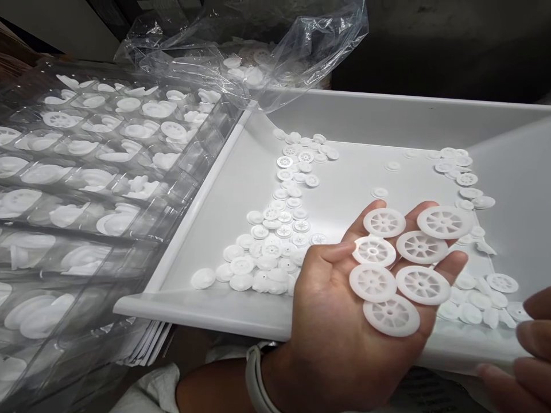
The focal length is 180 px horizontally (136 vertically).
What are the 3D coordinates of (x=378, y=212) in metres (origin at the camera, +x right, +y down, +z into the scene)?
(0.075, 0.005, 0.131)

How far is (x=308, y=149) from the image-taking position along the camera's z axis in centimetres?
34.3

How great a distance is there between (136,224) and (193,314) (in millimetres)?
113

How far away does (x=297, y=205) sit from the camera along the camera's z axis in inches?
11.27

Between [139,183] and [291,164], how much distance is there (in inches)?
8.67

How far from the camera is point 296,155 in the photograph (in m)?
0.334

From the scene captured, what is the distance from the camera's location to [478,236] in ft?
0.831

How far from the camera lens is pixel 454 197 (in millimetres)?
288

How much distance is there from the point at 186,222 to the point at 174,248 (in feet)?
0.118

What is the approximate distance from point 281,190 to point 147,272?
0.208m

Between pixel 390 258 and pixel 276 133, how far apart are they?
0.332m

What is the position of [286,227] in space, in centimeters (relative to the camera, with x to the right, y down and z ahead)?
(1.8, 4.0, 27.0)

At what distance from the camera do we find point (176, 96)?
27.1 centimetres

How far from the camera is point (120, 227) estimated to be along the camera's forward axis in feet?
0.577

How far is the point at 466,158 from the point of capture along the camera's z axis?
31.4cm

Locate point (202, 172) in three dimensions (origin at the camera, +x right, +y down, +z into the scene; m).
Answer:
(-0.090, -0.056, 0.234)

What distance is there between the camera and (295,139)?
34.6 centimetres

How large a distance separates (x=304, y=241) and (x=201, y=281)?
5.39 inches
